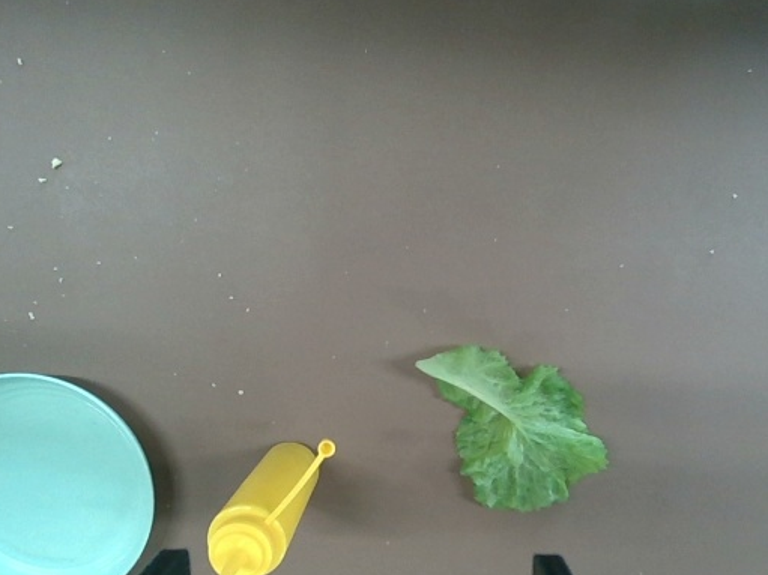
<question>If the picture were mirrored horizontally, on which side of the leaf would the yellow bottle at (253,532) show up, left or right?</question>
<answer>right</answer>
<question>Looking from the camera, where would a wedge on the leaf stop it from drifting sideways into the yellow bottle at (253,532), right or left?</question>
<answer>left</answer>
<question>Does a band rising from the image's bottom edge touch the leaf before it touches the yellow bottle at (253,532)?</question>
<answer>no</answer>
